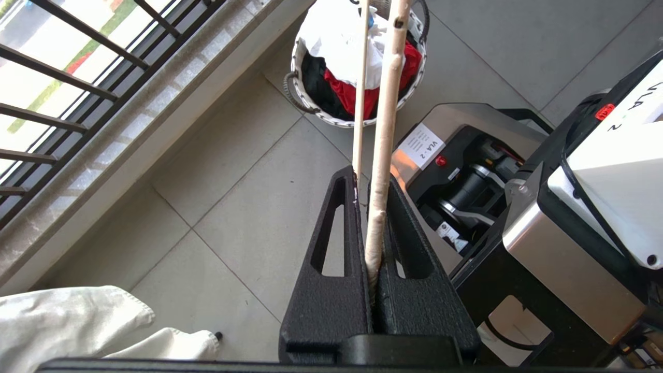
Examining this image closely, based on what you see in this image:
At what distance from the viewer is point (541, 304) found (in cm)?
34.9

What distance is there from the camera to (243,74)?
1.197m

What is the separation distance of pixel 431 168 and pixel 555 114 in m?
0.599

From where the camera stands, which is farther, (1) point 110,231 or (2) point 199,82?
(1) point 110,231

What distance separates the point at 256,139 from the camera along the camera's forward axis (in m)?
1.252

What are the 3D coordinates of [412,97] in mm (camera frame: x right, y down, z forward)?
(290, -334, 1214)

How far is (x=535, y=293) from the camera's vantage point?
1.146ft

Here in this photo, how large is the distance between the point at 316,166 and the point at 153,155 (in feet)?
1.863

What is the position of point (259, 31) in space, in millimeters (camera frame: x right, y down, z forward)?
(-229, -506, 1071)

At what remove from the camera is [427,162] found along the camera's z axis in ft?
3.189

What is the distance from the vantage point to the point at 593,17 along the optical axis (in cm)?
119.2

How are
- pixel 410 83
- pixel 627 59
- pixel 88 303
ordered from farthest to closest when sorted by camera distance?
pixel 627 59, pixel 410 83, pixel 88 303

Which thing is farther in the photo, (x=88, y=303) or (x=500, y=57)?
(x=500, y=57)

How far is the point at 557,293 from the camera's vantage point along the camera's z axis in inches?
13.57

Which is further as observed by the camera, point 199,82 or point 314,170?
point 314,170

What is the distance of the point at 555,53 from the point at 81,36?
1.462 m

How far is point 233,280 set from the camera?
1271 millimetres

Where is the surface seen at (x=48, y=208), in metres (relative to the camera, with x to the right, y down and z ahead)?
(-0.857, 0.054, 1.018)

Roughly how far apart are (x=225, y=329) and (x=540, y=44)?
1559 millimetres

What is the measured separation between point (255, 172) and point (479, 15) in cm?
98.9

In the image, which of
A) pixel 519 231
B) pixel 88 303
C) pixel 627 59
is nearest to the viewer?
pixel 519 231

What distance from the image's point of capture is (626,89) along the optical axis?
0.376 meters

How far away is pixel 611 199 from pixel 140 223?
4.517 feet
